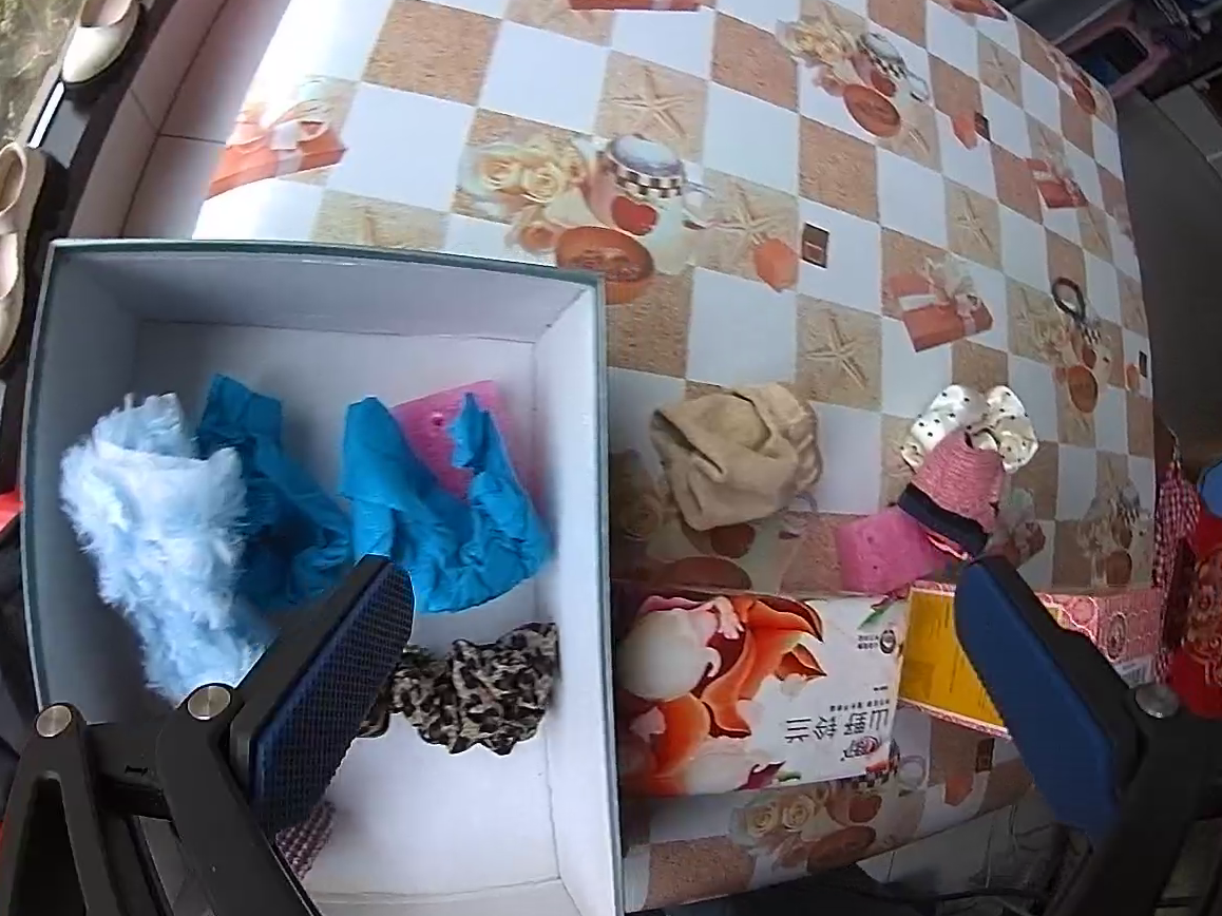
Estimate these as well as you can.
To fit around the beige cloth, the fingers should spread 7.5 cm.
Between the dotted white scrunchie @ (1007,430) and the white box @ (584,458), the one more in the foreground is the white box.
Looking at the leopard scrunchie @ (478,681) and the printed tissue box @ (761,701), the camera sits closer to the leopard scrunchie.
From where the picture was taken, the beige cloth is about 28.1 cm away.
